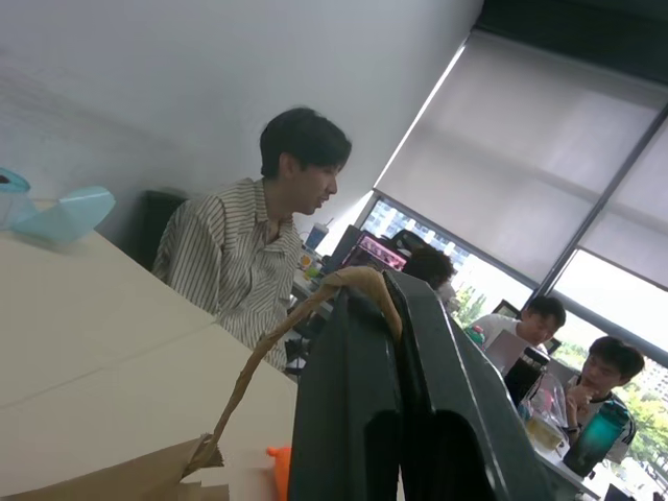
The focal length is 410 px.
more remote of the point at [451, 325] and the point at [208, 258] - The point at [208, 258]
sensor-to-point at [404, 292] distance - 3 inches
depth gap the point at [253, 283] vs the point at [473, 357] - 38 inches
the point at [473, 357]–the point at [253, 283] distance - 39 inches
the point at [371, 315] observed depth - 3 inches
